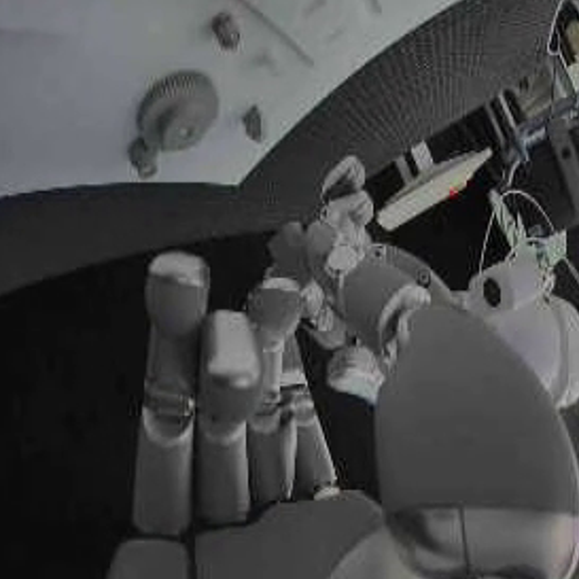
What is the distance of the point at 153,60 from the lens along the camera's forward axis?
0.15 meters

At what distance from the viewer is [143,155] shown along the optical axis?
0.20 metres

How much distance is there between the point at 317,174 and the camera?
498 mm

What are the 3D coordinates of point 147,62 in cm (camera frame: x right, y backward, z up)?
(-9.0, -14.8, 11.2)

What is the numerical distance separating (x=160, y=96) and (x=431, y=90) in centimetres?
38.3

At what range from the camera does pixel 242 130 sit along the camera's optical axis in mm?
271

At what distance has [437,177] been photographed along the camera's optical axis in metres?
1.16

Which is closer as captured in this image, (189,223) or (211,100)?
(211,100)

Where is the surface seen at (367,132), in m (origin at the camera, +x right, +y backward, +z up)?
(0.120, -0.427, 0.206)

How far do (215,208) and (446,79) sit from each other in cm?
37.3

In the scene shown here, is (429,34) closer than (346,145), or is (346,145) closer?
(429,34)

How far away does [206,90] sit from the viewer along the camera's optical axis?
0.19m

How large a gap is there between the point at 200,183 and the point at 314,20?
197mm

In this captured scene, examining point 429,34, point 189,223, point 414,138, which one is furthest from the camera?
point 414,138

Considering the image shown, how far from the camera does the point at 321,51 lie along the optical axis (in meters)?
0.21

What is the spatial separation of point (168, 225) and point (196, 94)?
0.676ft

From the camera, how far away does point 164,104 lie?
0.564ft

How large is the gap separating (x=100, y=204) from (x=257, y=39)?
0.587 feet

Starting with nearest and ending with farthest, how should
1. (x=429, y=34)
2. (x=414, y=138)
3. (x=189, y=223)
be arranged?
1. (x=429, y=34)
2. (x=189, y=223)
3. (x=414, y=138)

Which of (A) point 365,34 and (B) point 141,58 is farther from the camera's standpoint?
(A) point 365,34

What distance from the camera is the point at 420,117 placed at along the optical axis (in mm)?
452

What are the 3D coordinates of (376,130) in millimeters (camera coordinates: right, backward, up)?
(136, -434, 214)

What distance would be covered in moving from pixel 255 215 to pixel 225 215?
85 mm
